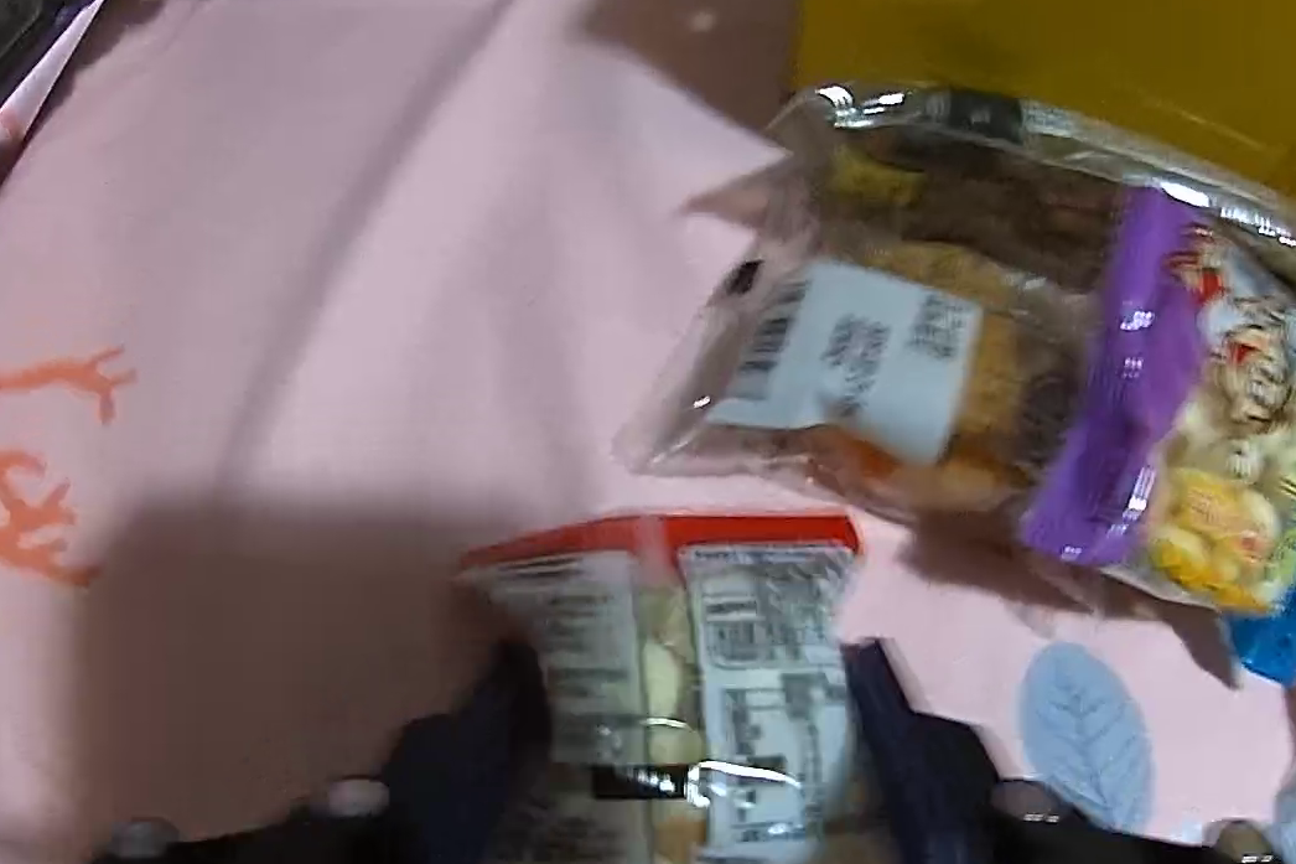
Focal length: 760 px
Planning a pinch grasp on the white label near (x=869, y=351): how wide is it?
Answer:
3.7 centimeters.
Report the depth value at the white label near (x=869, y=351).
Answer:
11.9 centimeters.
